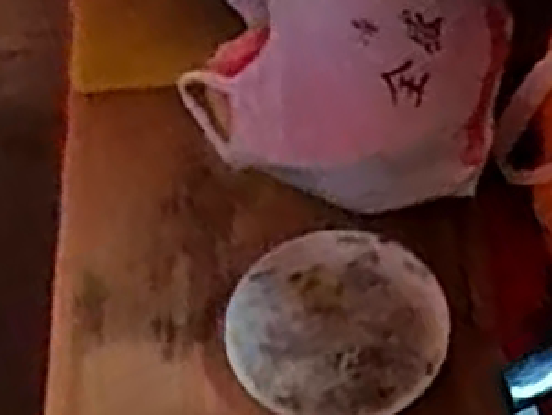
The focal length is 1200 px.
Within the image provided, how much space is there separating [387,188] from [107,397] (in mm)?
300

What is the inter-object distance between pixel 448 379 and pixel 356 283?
122 mm

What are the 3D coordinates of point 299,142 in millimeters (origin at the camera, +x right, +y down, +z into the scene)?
(21, -56, 1020)

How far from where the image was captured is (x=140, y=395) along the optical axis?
103.2 cm

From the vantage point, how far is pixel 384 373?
0.95 metres

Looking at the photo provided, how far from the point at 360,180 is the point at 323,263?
0.08m

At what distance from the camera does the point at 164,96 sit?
121.2 centimetres

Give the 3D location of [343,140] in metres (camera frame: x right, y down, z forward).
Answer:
(0.058, -0.057, 1.015)

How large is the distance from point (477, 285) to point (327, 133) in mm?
182

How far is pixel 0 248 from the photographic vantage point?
5.842 ft

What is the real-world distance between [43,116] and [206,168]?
808mm

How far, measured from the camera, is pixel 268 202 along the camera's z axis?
109.7 cm

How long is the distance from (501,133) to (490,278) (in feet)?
0.49

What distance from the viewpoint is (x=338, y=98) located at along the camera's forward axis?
101.3 cm

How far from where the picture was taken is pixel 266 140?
1.03m

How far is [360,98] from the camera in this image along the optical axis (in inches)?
39.81

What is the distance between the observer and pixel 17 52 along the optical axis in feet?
6.92

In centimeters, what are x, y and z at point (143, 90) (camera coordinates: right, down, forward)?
(-13.3, -11.8, 122.0)
